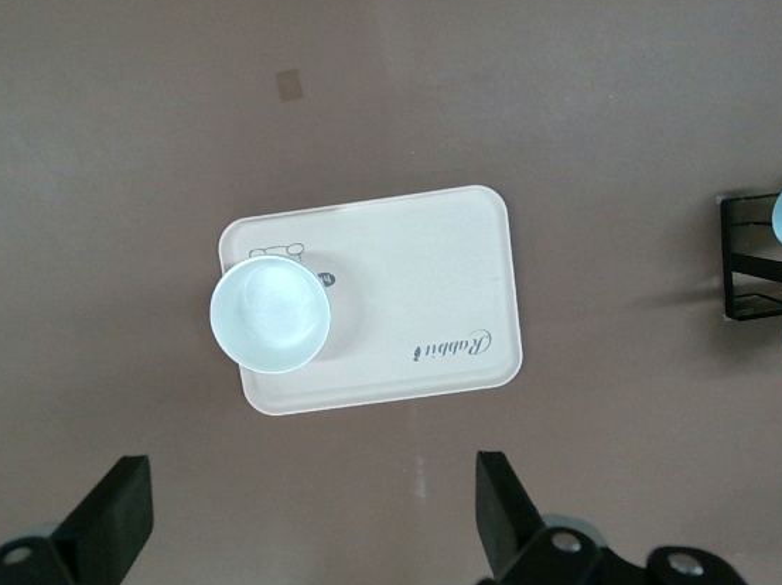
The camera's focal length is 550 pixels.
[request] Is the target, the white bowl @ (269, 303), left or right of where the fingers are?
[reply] left
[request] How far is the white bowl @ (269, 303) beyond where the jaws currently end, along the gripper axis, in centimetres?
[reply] 41.5 cm
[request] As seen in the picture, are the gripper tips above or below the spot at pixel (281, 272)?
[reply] below
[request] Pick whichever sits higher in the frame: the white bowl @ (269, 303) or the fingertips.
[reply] the white bowl @ (269, 303)
